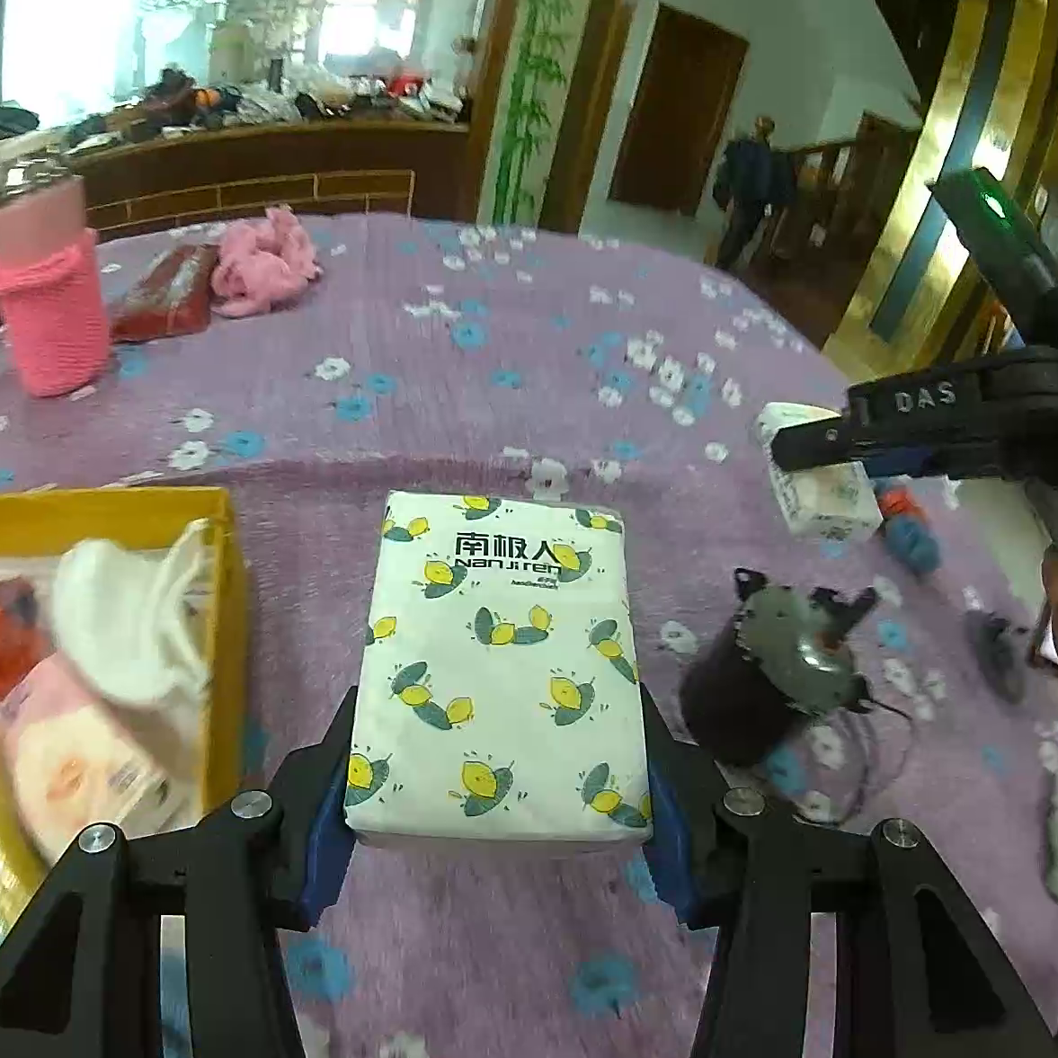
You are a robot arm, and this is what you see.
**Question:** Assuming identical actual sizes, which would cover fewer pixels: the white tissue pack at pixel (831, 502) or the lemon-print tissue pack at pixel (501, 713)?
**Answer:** The white tissue pack

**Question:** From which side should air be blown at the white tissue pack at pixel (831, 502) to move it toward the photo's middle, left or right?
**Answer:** Right

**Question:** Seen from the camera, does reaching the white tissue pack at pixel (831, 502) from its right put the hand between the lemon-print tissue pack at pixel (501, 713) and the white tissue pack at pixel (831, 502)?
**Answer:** No

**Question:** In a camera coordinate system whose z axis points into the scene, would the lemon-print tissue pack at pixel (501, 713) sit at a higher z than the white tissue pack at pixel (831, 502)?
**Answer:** No

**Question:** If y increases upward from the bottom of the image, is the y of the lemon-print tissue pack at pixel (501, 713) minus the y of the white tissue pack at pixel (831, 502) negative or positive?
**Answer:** Negative

